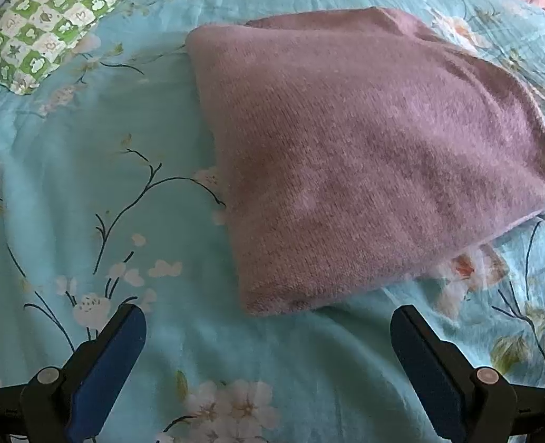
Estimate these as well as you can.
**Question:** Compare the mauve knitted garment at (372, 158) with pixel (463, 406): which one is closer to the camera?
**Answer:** Pixel (463, 406)

